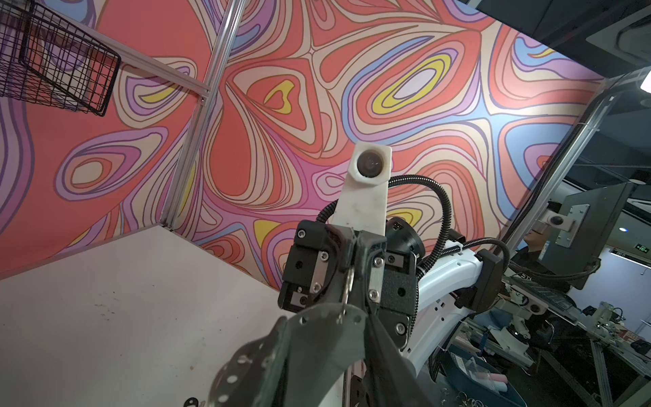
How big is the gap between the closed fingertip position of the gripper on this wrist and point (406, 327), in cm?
9.7

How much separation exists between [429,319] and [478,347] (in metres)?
0.902

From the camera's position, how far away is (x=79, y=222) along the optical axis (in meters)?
0.550

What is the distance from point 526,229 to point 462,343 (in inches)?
21.35

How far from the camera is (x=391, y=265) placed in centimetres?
19.1

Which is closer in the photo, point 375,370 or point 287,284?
point 375,370

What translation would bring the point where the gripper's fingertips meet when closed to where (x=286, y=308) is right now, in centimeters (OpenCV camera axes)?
(-3.3, 3.2, 9.1)

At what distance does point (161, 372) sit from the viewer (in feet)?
1.357

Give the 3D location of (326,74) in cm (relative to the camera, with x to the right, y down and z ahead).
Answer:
(-0.1, -34.9, 67.6)

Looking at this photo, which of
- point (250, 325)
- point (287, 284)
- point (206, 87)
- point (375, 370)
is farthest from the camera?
point (206, 87)

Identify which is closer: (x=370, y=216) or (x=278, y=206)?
(x=370, y=216)

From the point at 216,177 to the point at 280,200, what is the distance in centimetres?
24.0

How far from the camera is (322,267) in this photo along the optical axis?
0.180 meters

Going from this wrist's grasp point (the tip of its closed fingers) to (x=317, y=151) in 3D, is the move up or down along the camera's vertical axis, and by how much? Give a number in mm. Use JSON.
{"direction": "up", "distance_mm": 194}

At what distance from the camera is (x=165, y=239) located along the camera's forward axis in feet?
2.363

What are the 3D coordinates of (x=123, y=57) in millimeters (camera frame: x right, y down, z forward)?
(-413, -271, 461)

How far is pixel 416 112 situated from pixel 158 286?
81.1cm

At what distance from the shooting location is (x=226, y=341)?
20.43 inches

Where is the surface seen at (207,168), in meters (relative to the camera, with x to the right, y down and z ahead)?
(-0.412, -0.101, 0.784)

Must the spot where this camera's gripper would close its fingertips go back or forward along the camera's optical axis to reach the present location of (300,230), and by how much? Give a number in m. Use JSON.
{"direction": "forward", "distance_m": 0.096}

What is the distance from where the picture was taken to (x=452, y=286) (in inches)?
14.49

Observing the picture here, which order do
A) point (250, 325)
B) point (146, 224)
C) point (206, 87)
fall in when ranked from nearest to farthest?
point (250, 325)
point (206, 87)
point (146, 224)

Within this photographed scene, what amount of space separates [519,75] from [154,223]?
3.923ft

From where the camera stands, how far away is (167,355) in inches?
17.32

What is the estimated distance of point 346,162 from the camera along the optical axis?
0.709 metres

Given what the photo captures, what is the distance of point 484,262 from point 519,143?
45.6 centimetres
